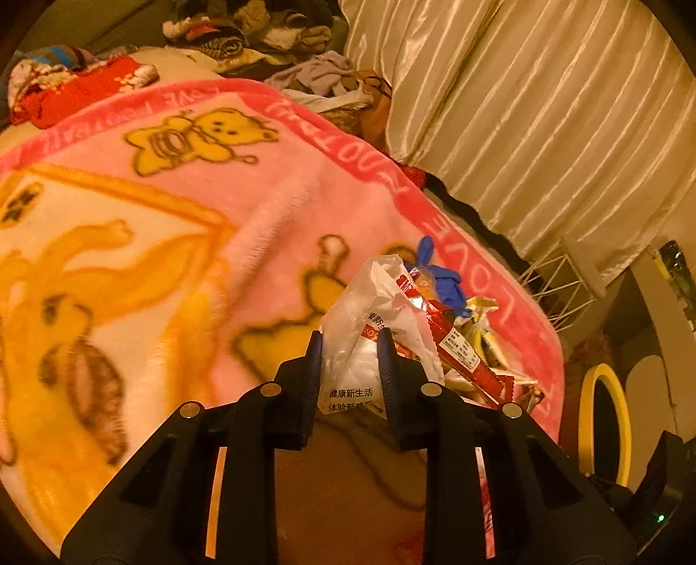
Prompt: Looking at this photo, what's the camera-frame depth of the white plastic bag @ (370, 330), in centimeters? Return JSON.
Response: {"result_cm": 11.4}

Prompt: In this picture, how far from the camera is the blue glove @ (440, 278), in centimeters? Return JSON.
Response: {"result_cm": 22.9}

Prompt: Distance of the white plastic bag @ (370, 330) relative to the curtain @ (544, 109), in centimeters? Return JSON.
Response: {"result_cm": 135.9}

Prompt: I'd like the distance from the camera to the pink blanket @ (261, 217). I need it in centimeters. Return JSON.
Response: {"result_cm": 20.1}

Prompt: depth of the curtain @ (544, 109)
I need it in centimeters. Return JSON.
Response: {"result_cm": 78.4}

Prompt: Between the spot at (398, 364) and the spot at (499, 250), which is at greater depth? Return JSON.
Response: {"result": "spot at (499, 250)"}

